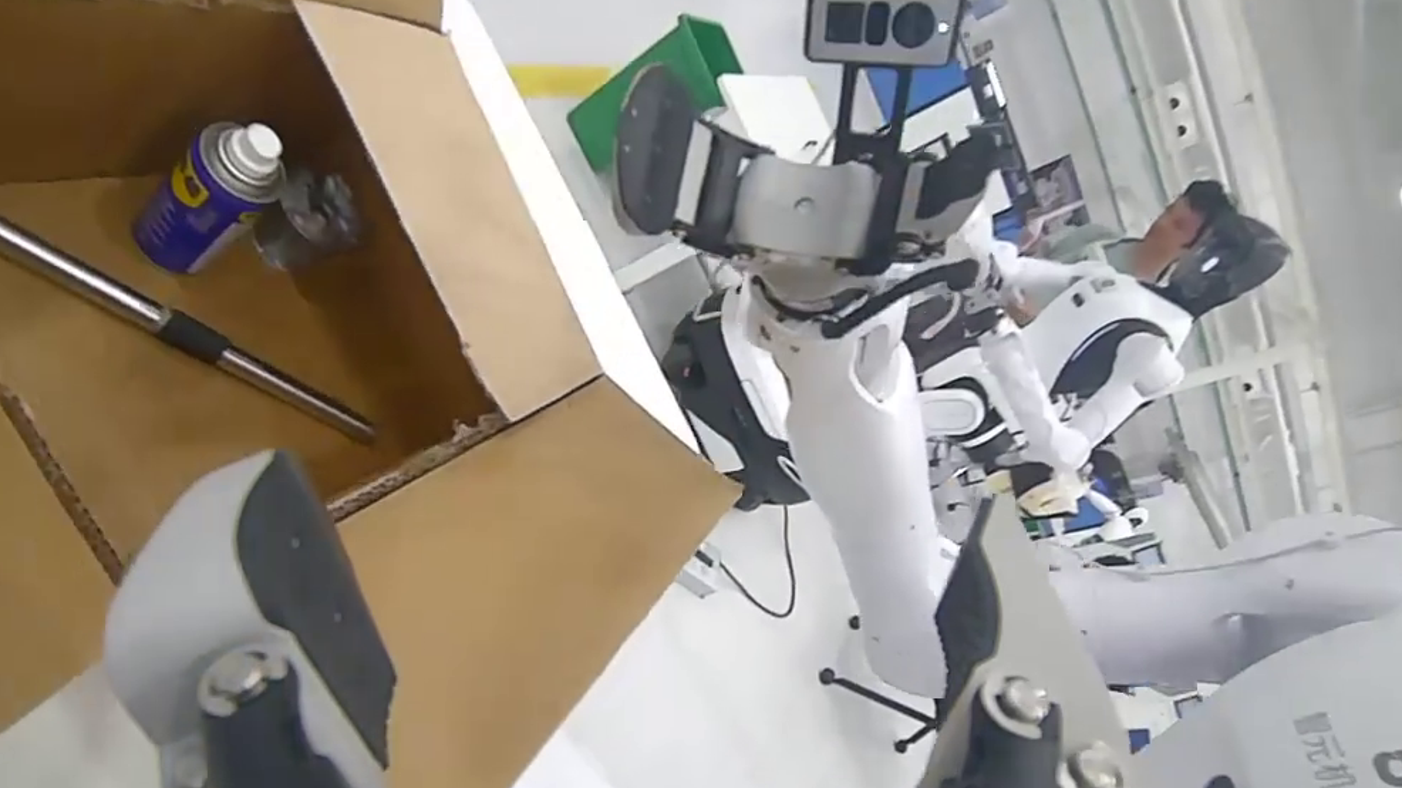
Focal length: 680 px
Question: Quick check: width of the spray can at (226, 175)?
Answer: 0.040 m

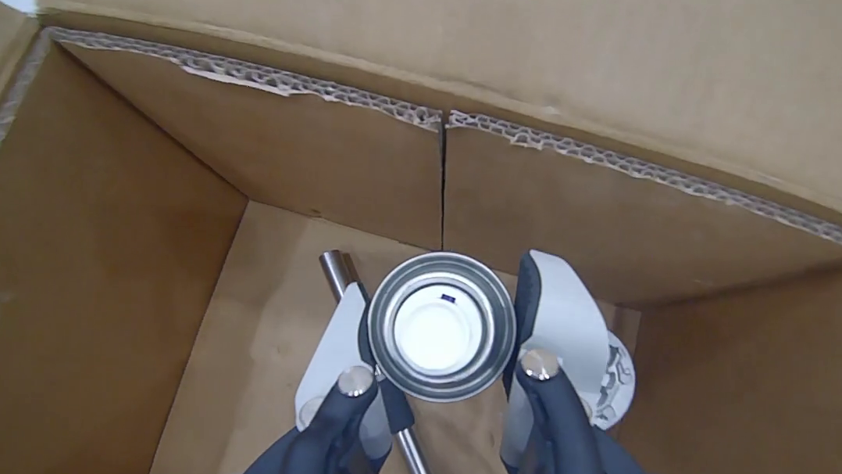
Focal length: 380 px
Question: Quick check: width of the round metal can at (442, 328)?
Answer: 0.039 m

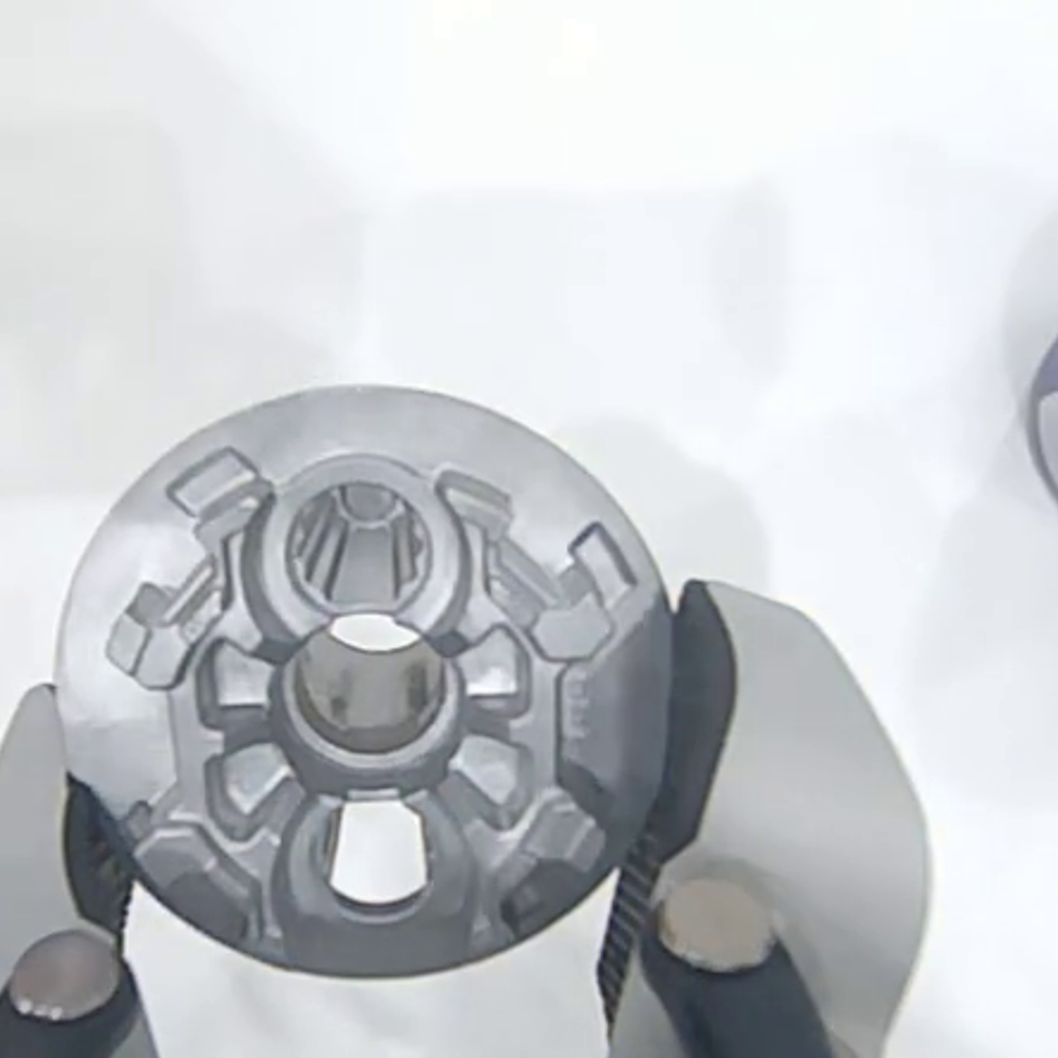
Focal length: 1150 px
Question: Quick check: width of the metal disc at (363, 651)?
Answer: 0.057 m

